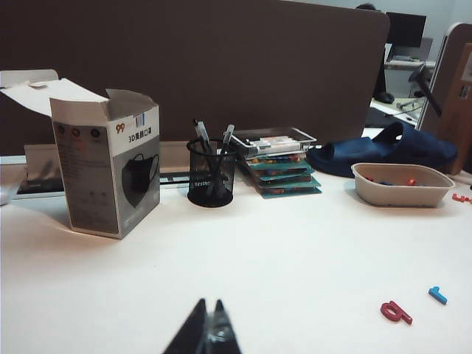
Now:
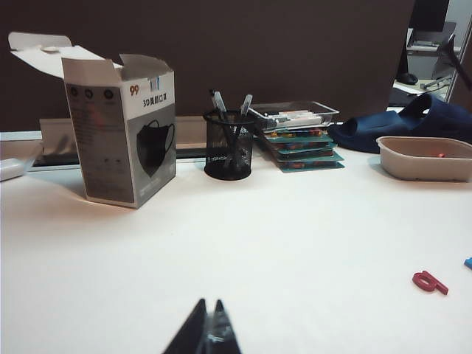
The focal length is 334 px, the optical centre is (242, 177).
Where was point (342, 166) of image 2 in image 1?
[320, 191]
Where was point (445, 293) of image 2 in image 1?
[409, 323]
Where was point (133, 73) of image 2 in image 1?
[119, 109]
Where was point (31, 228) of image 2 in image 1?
[17, 261]
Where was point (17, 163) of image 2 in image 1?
[1, 191]
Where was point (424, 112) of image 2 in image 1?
[397, 138]
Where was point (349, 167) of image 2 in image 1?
[326, 192]
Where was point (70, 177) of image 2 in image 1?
[54, 205]
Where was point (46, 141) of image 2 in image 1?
[30, 165]
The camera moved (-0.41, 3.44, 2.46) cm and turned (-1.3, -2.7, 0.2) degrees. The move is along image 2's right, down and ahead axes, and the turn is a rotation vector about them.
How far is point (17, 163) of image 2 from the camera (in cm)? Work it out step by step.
Same point in image 1: (1, 191)
Lens distortion: small
With the camera's turn undone = (1, 191) rotated by (1.3, 2.7, -0.2) degrees = (24, 184)
Shift in y = 184 − 163 = 21 px
Pixels from centre = 184 − 177 = 7 px
Depth = (focal length × move down − pixels from centre × move ahead) / shift = (334 × 3.44 − 7 × 2.46) / 21 = (1148.96 − 17.22) / 21 = 1131.74 / 21 = 53.9 cm
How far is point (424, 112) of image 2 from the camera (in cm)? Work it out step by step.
Same point in image 1: (397, 138)
Lens distortion: small
With the camera's turn undone = (397, 138) rotated by (1.3, 2.7, -0.2) degrees = (417, 129)
Shift in y = 129 − 112 = 17 px
Pixels from centre = 129 − 177 = -48 px
Depth = (focal length × move down − pixels from centre × move ahead) / shift = (334 × 3.44 − (-48) × 2.46) / 17 = (1148.96 − (-118.08)) / 17 = 1267.04 / 17 = 74.5 cm
